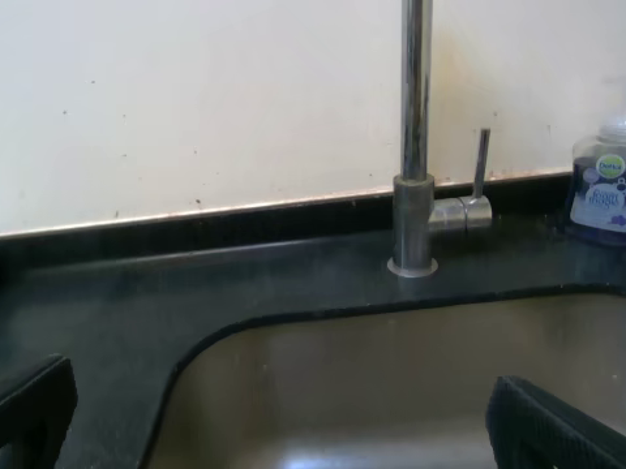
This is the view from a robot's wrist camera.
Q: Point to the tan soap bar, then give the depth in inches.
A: This image doesn't seem to have a tan soap bar in it.
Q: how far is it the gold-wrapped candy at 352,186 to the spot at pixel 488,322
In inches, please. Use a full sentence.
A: I don't see any gold-wrapped candy in this image.
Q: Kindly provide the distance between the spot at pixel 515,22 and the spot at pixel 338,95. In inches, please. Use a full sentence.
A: In the real scene, the spot at pixel 515,22 and the spot at pixel 338,95 are separated by 7 inches, point to point.
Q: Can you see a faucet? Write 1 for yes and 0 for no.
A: 1
